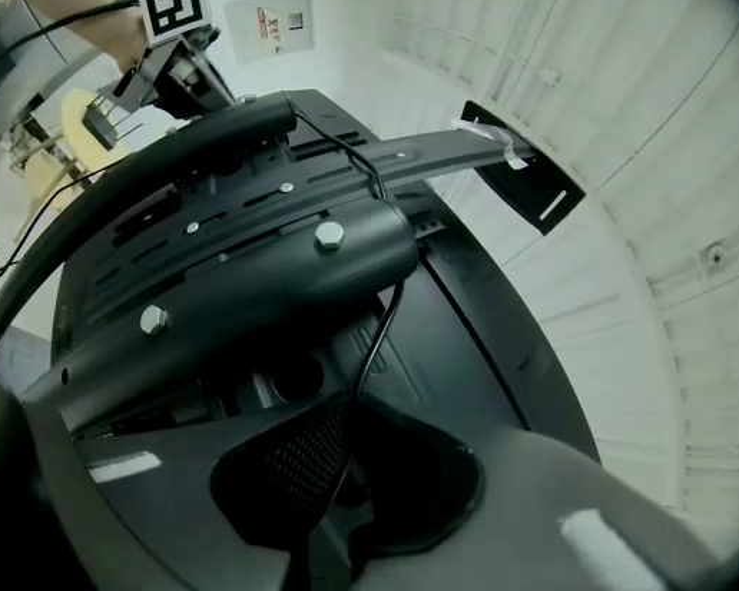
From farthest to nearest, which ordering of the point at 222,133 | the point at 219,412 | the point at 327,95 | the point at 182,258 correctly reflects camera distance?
the point at 327,95 → the point at 222,133 → the point at 182,258 → the point at 219,412

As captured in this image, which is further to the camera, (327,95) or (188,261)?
(327,95)

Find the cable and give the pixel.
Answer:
[383,329]

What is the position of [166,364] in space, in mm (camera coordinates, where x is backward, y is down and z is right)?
(-75, 33, -94)

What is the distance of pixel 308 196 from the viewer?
16.6 centimetres

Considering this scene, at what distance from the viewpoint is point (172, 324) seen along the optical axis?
0.08 metres

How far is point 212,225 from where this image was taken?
5.87 inches

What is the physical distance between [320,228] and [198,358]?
0.08 m

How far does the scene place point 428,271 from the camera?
0.26 meters

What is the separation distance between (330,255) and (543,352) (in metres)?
0.31

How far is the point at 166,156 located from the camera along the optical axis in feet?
0.46

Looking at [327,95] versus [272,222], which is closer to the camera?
[272,222]

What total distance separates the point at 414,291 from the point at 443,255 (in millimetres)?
72

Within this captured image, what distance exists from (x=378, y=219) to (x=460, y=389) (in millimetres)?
185

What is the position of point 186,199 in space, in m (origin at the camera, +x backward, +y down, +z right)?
(-0.163, -0.096, -0.180)

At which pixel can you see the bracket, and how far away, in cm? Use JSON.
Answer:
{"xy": [249, 271], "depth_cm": 8.8}

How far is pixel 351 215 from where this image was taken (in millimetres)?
103

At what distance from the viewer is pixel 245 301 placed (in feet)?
0.28

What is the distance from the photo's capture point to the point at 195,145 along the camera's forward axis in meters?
0.15
